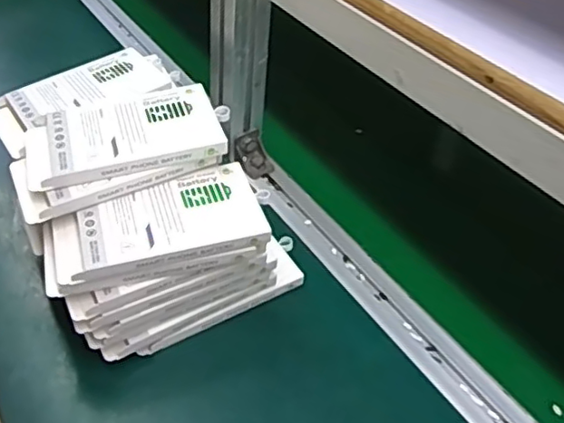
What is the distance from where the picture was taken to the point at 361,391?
1.590 ft

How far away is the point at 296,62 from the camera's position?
93.5 centimetres

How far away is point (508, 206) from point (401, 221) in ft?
0.684

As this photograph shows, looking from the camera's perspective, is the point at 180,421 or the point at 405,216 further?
the point at 405,216

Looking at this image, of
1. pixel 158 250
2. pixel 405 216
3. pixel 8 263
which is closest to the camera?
pixel 158 250

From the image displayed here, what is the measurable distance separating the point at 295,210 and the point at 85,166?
9.48 inches

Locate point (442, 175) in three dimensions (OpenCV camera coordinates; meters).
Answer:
(0.212, -0.054, 0.902)

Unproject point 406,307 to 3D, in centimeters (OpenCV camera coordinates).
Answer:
(9.9, 7.8, 55.4)

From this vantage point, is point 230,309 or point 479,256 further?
point 479,256

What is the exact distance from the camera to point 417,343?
1.722 feet

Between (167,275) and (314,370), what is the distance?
141mm

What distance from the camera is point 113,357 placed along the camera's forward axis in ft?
1.513

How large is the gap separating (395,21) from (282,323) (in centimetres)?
25.1

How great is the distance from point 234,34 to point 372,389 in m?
0.307

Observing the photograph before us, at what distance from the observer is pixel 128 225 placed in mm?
426

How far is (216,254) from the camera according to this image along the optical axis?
1.412ft

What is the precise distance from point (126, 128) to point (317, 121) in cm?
53.8

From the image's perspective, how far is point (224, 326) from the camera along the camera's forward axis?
20.03 inches

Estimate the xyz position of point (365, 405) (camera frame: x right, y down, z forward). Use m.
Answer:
(0.055, 0.138, 0.477)

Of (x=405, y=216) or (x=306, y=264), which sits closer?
(x=306, y=264)

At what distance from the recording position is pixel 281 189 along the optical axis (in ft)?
2.054

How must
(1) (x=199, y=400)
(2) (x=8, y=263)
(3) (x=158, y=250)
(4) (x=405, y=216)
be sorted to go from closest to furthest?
(3) (x=158, y=250) < (1) (x=199, y=400) < (2) (x=8, y=263) < (4) (x=405, y=216)

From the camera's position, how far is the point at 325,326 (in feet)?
1.702
